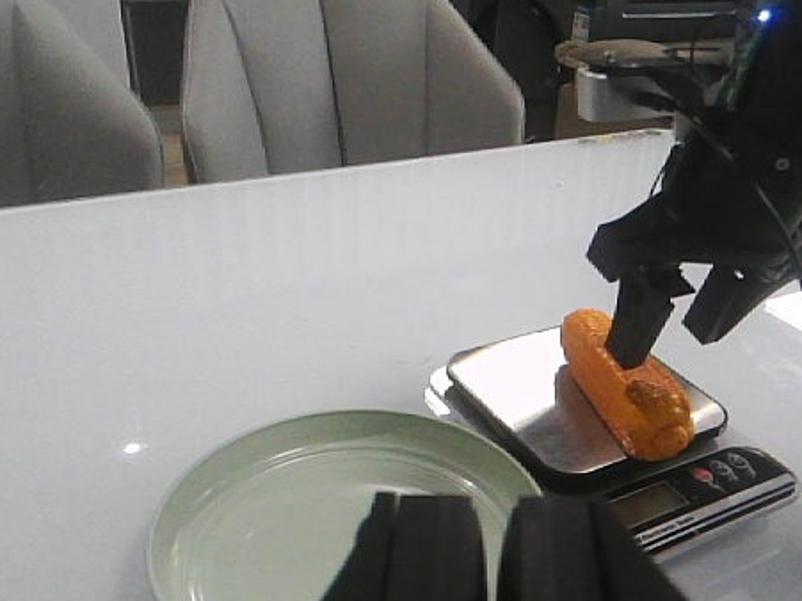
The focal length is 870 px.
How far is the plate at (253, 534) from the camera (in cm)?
44.3
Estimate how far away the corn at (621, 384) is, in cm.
51.1
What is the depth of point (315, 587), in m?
0.427
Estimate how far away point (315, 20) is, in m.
1.230
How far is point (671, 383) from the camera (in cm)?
49.1
